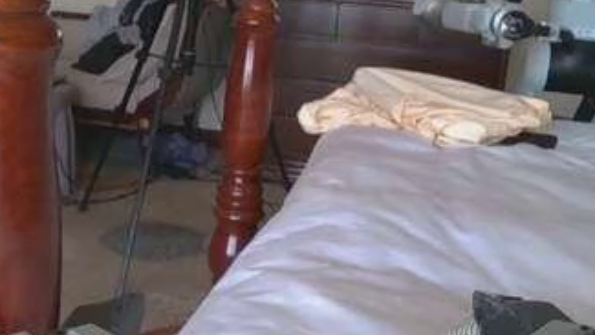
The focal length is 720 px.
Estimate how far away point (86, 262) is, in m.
2.244
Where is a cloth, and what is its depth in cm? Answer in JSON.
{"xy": [445, 112], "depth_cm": 140.9}
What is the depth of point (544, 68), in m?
1.947
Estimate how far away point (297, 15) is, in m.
3.302
